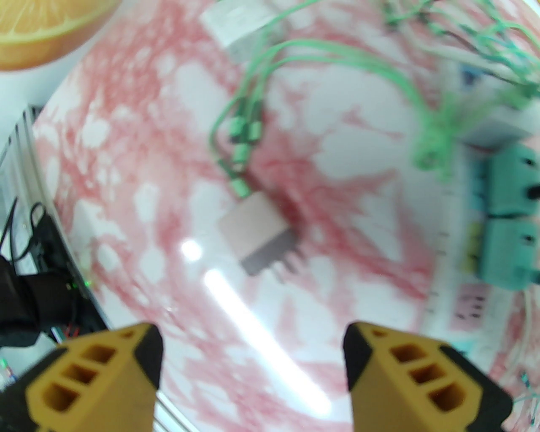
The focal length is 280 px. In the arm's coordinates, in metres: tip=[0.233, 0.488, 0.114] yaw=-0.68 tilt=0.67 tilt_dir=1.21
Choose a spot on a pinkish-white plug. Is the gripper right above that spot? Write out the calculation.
Pinkish-white plug: at (257, 233)
Spot straight below the gripper: (294, 293)
Error right in the image ≈ -0.020 m
Error up in the image ≈ 0.044 m
Image right, in the arm's axes = (cos(yaw), sin(yaw)) = (cos(-0.68), sin(-0.68)) = (0.778, -0.629)
Image up, in the arm's axes = (-sin(yaw), cos(yaw)) = (0.629, 0.778)
Move = error right × image right + error up × image up = -0.020 × (0.778, -0.629) + 0.044 × (0.629, 0.778) = (0.012, 0.047) m
New position = tip + move = (0.233, 0.488) + (0.012, 0.047) = (0.245, 0.535) m
Length of the move = √(0.012² + 0.047²) = 0.049 m
Lined up (within 0.02 m)? 0.049 ≥ 0.02, so no
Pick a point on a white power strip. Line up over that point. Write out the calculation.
White power strip: at (453, 270)
Spot straight below the gripper: (294, 293)
Error right in the image ≈ 0.112 m
Error up in the image ≈ 0.013 m
Image right, in the arm's axes = (cos(yaw), sin(yaw)) = (cos(-0.68), sin(-0.68)) = (0.778, -0.629)
Image up, in the arm's axes = (-sin(yaw), cos(yaw)) = (0.629, 0.778)
Move = error right × image right + error up × image up = 0.112 × (0.778, -0.629) + 0.013 × (0.629, 0.778) = (0.095, -0.060) m
New position = tip + move = (0.233, 0.488) + (0.095, -0.060) = (0.328, 0.428) m
Length of the move = √(0.095² + (-0.060)²) = 0.112 m
Lined up before the move (within 0.02 m)? 0.112 ≥ 0.02, so no
